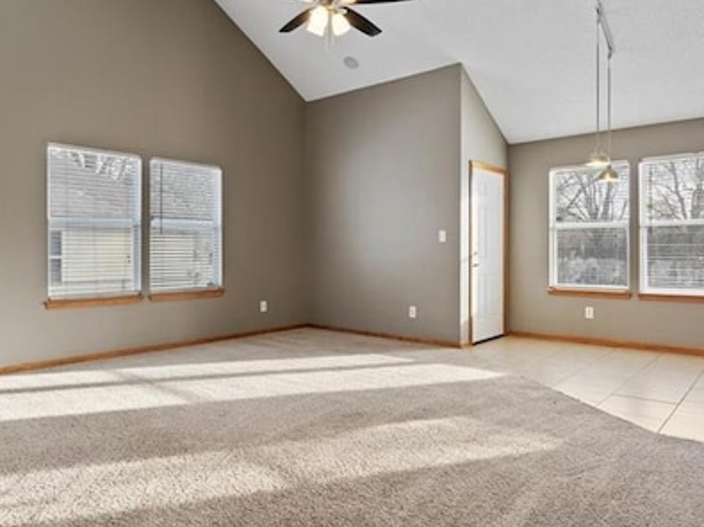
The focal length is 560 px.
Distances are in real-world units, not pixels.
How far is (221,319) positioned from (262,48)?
3479 mm

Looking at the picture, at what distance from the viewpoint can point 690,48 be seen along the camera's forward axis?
4953mm

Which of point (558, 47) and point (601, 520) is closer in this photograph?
point (601, 520)

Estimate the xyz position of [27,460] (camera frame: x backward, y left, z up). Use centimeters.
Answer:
(-308, 172, -105)

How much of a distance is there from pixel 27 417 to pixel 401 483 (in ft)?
8.66

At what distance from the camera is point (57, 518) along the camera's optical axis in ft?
7.94

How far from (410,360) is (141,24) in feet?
14.9

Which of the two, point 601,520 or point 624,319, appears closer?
point 601,520

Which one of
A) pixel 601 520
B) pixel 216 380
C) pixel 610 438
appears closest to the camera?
pixel 601 520

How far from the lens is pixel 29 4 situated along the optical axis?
5.18 metres

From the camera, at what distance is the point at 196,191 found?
21.8 feet

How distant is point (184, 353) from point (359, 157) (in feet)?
10.6

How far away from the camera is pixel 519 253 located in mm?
7162

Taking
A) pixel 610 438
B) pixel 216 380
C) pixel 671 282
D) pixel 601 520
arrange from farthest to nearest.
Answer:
pixel 671 282
pixel 216 380
pixel 610 438
pixel 601 520

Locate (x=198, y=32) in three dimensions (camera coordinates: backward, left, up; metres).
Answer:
(-6.58, 1.78, 2.70)

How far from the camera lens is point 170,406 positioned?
13.3 ft

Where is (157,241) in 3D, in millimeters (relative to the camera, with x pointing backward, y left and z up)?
(-6261, 2125, 250)

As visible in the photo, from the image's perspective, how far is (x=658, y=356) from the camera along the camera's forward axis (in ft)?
19.1

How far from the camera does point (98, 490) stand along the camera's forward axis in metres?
2.69

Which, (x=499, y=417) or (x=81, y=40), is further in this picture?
(x=81, y=40)

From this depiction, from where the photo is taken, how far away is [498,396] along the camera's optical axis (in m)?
4.28

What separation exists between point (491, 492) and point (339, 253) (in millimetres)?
5152

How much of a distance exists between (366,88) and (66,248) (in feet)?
13.0
